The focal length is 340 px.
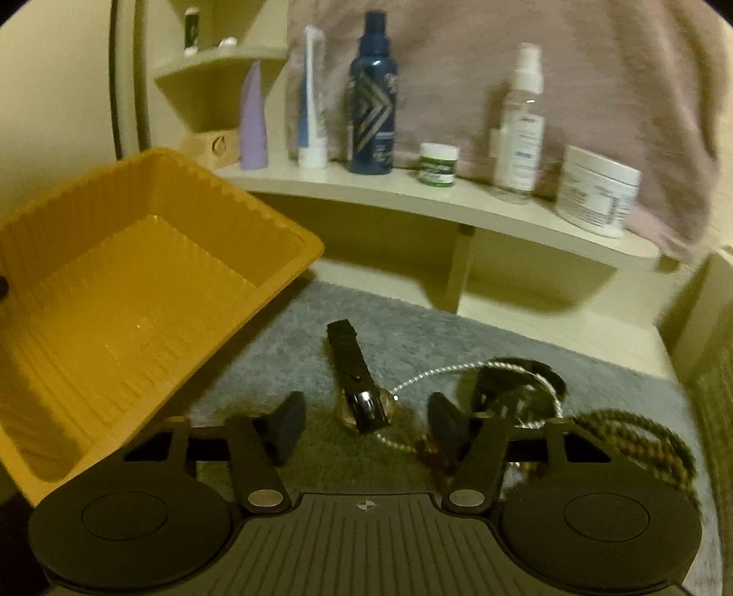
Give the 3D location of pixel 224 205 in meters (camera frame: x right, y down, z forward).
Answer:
(-0.122, -0.095, 0.267)

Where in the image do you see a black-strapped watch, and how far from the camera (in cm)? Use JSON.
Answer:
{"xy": [360, 390], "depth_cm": 17.8}

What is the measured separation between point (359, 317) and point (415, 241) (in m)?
0.117

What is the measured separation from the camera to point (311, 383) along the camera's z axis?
8.34 inches

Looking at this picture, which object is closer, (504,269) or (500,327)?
(500,327)

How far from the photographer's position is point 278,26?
260 millimetres

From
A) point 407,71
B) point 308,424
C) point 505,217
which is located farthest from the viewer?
point 407,71

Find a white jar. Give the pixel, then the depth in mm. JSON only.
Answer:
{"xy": [596, 197], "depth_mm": 190}

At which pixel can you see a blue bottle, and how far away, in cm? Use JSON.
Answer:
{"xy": [372, 96], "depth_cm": 23.6}

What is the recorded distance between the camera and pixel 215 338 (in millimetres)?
175

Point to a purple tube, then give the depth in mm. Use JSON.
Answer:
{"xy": [253, 124], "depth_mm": 277}

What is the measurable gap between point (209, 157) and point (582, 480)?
0.385 meters

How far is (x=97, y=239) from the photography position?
0.233 metres

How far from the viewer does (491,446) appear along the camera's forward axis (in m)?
0.074

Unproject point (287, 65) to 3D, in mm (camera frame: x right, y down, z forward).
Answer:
(-83, -264, 284)

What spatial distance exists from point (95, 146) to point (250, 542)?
552 millimetres

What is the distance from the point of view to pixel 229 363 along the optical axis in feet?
0.730

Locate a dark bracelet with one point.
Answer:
[518,381]

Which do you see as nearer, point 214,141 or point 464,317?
point 464,317

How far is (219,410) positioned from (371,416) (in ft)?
0.308

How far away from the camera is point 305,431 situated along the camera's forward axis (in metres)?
0.183

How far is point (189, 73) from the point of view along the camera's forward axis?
270mm

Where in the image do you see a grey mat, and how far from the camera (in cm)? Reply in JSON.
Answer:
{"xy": [412, 330], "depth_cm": 25.6}
